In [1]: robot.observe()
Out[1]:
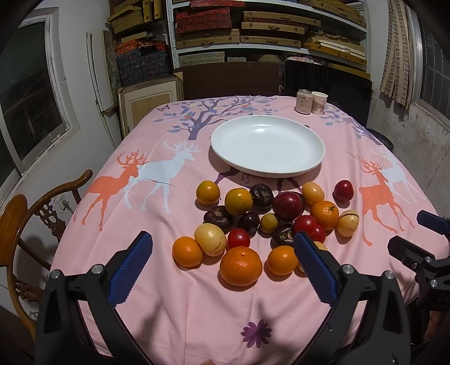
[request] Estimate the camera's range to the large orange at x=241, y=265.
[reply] 6.4 in
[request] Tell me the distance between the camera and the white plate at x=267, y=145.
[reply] 15.4 in
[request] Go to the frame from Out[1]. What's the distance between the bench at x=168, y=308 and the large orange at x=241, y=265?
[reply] 3.9 in
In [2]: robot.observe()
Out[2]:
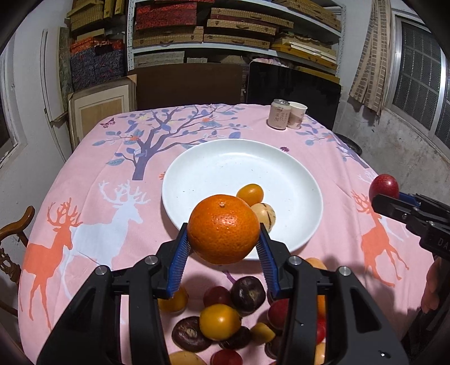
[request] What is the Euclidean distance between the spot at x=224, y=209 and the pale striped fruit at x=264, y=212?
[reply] 5.1 in
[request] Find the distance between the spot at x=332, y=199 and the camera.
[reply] 11.6 in
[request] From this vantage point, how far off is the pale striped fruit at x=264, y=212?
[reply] 8.6 in
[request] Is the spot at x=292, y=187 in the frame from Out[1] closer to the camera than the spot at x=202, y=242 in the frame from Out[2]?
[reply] no
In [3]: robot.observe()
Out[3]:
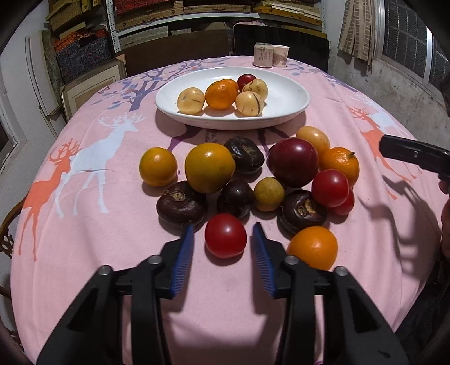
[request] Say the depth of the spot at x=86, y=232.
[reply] 4.9 in
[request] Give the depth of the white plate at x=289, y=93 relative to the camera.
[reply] 10.7 in
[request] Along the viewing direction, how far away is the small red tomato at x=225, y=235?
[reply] 4.2 in
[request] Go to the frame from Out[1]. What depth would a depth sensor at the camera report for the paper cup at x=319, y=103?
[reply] 21.4 in
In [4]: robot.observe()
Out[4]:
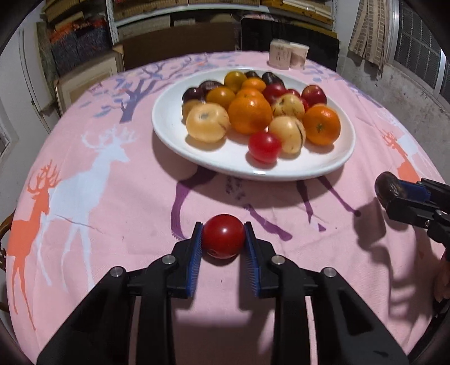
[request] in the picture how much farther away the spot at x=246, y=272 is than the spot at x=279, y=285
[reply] 1.8 in
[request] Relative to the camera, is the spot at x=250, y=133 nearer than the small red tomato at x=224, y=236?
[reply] no
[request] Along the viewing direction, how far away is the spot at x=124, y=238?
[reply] 4.8 in
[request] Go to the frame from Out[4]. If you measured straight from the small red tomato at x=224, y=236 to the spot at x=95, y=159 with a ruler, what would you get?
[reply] 7.2 in
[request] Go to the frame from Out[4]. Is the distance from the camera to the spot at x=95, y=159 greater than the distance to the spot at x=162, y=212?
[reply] yes
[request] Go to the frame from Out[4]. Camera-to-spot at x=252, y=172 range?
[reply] 4.7 in
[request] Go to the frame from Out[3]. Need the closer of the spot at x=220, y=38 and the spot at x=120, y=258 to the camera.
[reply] the spot at x=120, y=258
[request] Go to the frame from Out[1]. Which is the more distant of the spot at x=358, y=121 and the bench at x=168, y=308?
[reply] the spot at x=358, y=121
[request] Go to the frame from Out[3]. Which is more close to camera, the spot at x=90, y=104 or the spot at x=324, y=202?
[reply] the spot at x=324, y=202
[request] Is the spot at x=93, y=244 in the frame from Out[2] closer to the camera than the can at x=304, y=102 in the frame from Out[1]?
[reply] yes
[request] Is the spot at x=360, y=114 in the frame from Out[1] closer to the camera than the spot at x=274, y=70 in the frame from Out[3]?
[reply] no
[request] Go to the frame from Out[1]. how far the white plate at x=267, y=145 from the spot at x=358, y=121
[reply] 66.4 in
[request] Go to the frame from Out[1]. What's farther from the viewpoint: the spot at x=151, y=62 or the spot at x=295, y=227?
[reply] the spot at x=151, y=62
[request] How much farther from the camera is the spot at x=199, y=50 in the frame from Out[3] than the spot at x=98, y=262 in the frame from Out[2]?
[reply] 34.3 in
